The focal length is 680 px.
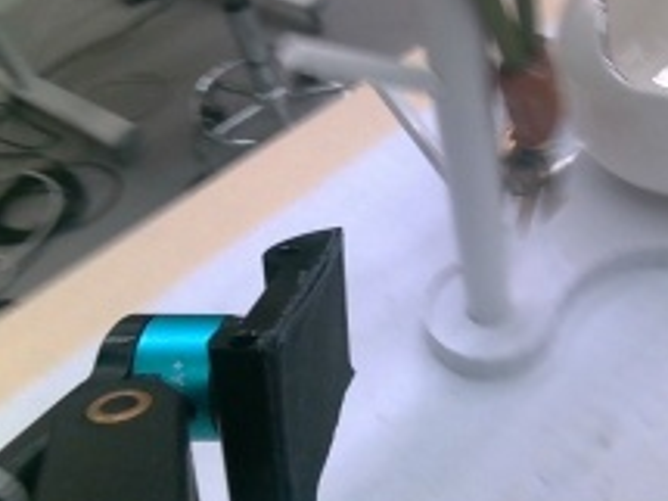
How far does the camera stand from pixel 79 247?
137.0cm

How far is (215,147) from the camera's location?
1378 millimetres

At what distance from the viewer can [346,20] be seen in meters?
1.712

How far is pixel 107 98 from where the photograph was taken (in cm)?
168.7

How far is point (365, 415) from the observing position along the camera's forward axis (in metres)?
0.284

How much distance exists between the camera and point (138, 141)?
4.962 feet

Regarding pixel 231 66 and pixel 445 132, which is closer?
pixel 445 132

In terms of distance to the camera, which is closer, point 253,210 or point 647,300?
point 647,300

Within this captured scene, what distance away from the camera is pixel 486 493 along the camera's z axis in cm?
24.8

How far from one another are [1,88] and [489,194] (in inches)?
69.05

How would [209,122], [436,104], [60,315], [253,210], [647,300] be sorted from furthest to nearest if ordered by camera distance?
[209,122]
[253,210]
[60,315]
[647,300]
[436,104]

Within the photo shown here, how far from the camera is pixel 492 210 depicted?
23.5 cm

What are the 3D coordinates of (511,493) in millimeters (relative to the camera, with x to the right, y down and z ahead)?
(67, 92, 245)

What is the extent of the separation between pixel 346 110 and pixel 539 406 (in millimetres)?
255

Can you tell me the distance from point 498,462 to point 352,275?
12.0 centimetres

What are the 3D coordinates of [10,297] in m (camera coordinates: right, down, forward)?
(-0.563, 0.085, 1.317)

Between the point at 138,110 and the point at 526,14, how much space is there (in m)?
1.536

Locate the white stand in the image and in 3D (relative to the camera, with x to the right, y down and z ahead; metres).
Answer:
(470, 182), at (0.047, -0.023, 0.228)
